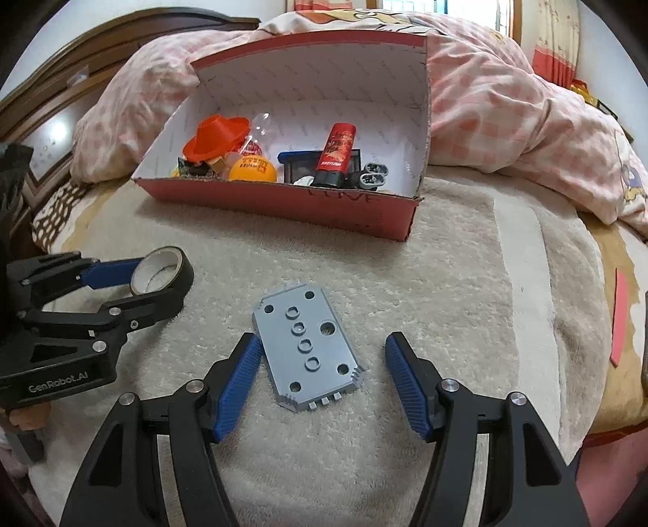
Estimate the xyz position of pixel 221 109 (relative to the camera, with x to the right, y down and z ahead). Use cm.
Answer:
(-14.3, -22.8, 27.2)

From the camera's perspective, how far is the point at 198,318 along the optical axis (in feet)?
0.448

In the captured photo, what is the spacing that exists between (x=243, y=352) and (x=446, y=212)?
0.605 ft

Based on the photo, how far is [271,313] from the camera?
0.424 ft

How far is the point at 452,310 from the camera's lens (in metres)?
0.131

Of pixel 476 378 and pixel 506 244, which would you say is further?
pixel 506 244

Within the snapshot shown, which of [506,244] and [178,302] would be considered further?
[506,244]

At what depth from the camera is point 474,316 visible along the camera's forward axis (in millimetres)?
126

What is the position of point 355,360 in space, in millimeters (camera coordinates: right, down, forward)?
(15, 41, 109)

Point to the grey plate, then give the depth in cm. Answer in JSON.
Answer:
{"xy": [309, 348], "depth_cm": 11.4}

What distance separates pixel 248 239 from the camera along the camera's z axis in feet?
0.579

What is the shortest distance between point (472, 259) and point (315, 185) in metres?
0.118

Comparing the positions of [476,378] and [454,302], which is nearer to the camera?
[476,378]

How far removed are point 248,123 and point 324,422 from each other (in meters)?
0.234

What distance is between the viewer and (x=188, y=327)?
132 mm

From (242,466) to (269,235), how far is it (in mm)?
149

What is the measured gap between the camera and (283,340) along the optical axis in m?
0.119

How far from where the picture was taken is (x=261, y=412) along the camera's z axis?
102mm
